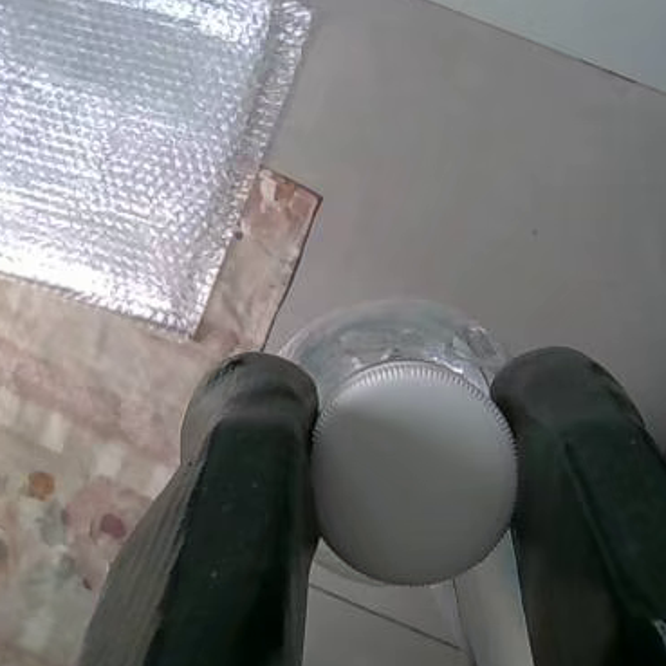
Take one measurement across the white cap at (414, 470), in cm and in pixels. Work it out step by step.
Physical span ≈ 2.7 cm
Edge pixels: (414, 361), (414, 583)
Span in the image = 583 - 361 = 222 px
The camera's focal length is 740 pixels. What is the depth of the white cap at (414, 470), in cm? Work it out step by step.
Distance from the camera = focal length × physical span / span in the image = 740 × 2.7 / 222 = 9.0 cm
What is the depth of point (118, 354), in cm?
64.2
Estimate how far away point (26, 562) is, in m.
0.674
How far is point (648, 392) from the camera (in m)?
0.620
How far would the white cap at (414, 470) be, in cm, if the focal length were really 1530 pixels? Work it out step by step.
Distance from the camera = focal length × physical span / span in the image = 1530 × 2.7 / 222 = 18.6 cm
